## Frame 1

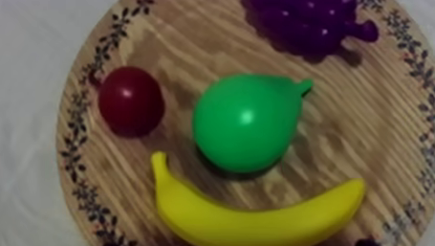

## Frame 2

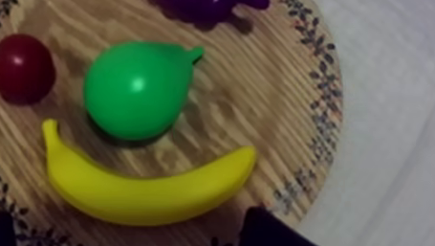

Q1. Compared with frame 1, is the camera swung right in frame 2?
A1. yes

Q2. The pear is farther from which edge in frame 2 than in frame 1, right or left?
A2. right

